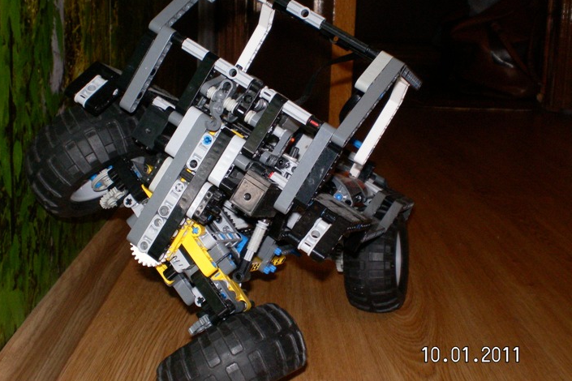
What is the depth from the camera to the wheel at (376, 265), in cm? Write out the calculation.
Edge pixels: (396, 221), (396, 310)
Physical size across the view ≈ 7.7 cm
Size in pixels = 310 - 221 = 89 px
Focal length ≈ 830 px
Depth = focal length × physical size / size in pixels = 830 × 7.7 / 89 = 71.8 cm
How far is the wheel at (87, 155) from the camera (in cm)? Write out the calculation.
Edge pixels: (26, 154), (141, 154)
Physical size across the view ≈ 7.4 cm
Size in pixels = 141 - 26 = 115 px
Depth = focal length × physical size / size in pixels = 830 × 7.4 / 115 = 53.4 cm
